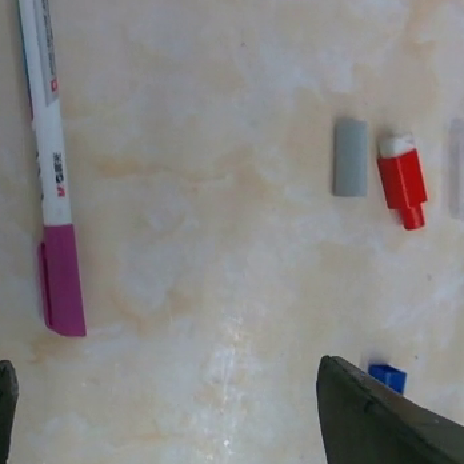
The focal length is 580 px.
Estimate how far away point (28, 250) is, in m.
0.212
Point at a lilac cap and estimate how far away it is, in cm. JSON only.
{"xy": [60, 283], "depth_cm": 20.8}
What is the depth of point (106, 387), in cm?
23.1
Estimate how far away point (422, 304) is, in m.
0.269
